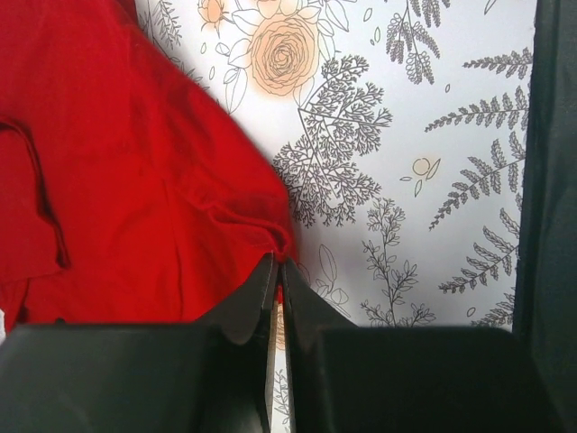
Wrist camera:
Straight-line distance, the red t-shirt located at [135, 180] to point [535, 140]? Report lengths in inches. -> Looks like 9.1 inches.
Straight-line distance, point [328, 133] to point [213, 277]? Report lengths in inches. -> Looks like 4.4 inches.
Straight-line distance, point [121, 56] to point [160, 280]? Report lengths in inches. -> Looks like 6.1 inches.
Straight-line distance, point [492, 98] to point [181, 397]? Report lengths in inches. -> Looks like 6.1 inches.
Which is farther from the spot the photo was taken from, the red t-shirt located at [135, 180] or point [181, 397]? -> The red t-shirt located at [135, 180] is the farther one.
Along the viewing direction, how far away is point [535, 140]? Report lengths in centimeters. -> It's about 13.4 centimeters away.
